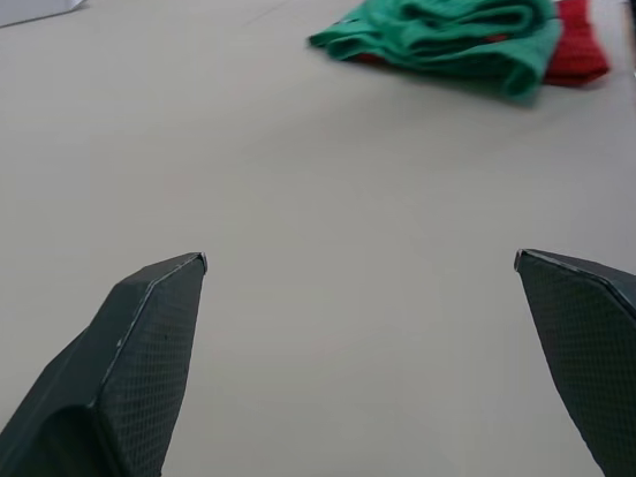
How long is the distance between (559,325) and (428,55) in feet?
1.163

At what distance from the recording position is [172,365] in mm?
77

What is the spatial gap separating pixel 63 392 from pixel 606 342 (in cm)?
8.0

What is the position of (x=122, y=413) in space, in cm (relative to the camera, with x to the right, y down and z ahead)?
(-2.6, 2.3, 6.0)

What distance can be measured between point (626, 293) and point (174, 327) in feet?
0.244

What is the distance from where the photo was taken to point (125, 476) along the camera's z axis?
0.061 metres

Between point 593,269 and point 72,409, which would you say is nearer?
point 72,409

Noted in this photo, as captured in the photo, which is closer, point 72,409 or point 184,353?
point 72,409

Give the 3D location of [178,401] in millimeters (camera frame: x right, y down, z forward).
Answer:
(-25, 29, 81)

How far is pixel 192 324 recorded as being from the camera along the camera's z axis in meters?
0.092

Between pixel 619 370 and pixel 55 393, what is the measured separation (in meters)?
0.081

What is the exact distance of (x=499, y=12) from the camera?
0.371 m

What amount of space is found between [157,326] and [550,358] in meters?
0.074

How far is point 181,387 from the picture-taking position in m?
0.082

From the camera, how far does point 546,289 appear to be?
91mm

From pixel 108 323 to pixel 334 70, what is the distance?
16.21 inches

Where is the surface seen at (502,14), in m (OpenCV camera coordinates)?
(0.155, -0.188, 0.372)

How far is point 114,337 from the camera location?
63mm

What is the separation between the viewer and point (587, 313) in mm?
77

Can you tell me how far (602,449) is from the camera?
74mm

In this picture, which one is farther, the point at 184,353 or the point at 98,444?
the point at 184,353
